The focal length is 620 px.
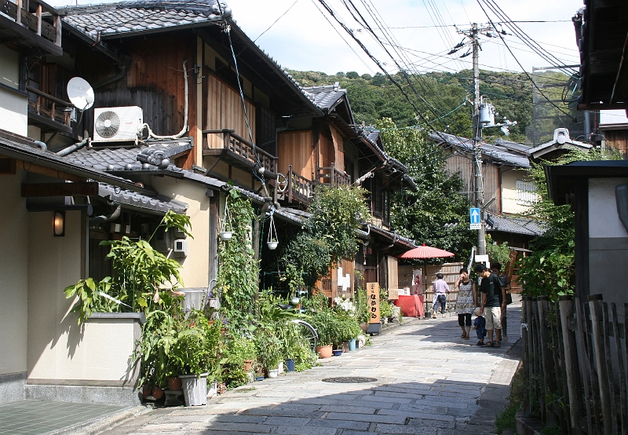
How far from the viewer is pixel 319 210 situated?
53.7 ft

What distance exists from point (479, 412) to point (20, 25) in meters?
8.99

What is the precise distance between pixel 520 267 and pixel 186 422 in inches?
346

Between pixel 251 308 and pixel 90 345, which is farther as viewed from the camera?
pixel 251 308

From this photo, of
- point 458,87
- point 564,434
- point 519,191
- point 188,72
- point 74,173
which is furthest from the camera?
point 458,87

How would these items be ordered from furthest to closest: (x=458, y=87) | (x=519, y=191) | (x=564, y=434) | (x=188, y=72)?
(x=458, y=87) → (x=519, y=191) → (x=188, y=72) → (x=564, y=434)

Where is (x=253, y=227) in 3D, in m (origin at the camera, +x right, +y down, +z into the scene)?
(-1.35, 0.22, 13.72)

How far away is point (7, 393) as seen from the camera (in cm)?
872

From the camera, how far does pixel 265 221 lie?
1489 cm

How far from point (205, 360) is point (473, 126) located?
1757 cm

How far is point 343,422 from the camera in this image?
24.7ft

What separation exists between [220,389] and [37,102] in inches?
258

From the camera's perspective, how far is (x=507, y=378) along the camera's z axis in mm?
11078

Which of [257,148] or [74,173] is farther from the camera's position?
[257,148]

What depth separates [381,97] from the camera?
4616 centimetres

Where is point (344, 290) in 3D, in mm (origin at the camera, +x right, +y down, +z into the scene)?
(967, 2324, 19750)

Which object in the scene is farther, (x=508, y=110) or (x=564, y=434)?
(x=508, y=110)

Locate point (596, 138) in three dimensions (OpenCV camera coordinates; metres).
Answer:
(10.66, -2.97, 23.23)

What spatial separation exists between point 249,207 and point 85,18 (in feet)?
21.3

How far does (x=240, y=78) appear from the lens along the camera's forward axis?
16094 mm

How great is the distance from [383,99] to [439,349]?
108 feet

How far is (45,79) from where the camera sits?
42.7ft

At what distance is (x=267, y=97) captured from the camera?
18.2 meters
